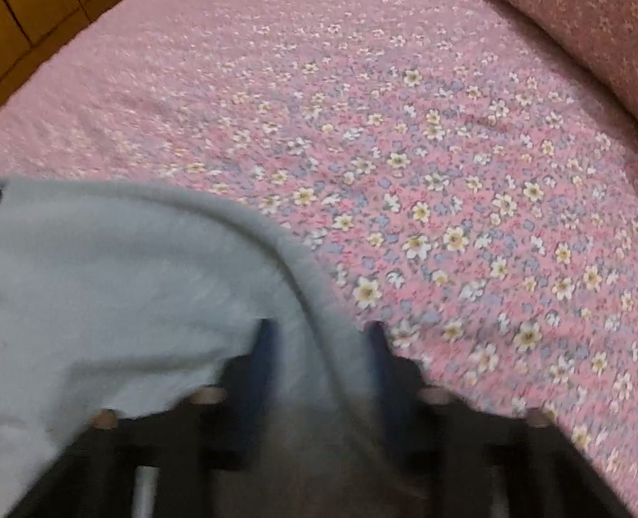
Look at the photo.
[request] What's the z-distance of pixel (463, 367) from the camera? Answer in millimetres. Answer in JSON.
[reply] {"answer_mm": 113}
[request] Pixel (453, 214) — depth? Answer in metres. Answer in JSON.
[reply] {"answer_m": 0.142}
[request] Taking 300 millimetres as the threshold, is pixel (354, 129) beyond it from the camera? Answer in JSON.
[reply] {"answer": false}
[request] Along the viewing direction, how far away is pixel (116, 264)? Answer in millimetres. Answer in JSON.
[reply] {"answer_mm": 143}
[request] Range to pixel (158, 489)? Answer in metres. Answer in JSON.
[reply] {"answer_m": 0.051}
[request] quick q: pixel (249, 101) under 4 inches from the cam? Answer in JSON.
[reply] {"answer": false}
